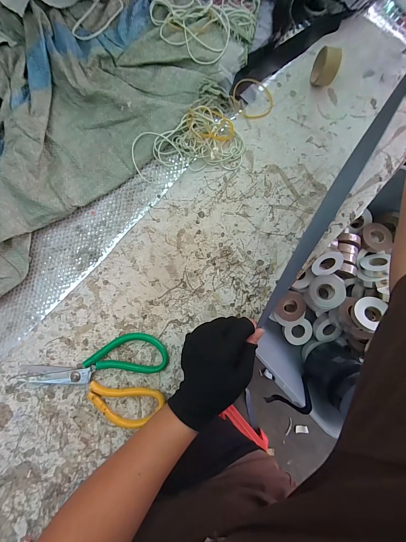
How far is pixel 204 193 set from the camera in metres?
0.357

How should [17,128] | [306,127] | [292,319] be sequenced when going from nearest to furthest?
[17,128]
[306,127]
[292,319]

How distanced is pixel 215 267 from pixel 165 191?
0.131m

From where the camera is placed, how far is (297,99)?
1.214 feet

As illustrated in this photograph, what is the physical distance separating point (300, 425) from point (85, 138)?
120.4 centimetres

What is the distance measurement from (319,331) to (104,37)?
2.638 feet

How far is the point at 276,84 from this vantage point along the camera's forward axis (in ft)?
1.220

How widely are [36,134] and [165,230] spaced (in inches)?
8.20

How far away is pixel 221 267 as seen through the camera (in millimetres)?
349

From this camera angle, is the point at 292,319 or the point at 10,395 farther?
the point at 292,319

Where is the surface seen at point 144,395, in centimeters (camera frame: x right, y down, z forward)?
(-7.9, 16.7, 33.2)

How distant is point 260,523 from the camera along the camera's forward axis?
0.741 feet

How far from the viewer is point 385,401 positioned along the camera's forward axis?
20.7 centimetres

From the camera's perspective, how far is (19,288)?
341 mm

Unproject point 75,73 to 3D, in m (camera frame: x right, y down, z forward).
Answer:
(-0.171, -0.265, 0.331)

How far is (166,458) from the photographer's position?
27.9cm

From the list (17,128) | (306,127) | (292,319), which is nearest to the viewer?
(17,128)

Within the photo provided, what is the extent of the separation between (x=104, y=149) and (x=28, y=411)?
373mm

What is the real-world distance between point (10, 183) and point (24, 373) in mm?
251

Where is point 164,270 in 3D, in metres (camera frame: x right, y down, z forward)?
(-0.054, -0.001, 0.349)

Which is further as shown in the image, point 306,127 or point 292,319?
point 292,319

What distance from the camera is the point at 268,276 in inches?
13.74
